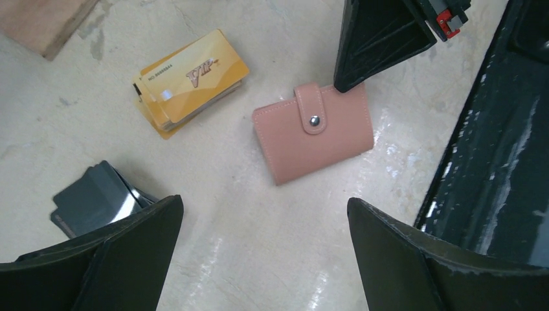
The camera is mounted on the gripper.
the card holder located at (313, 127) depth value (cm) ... 25.0
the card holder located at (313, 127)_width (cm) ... 10.5
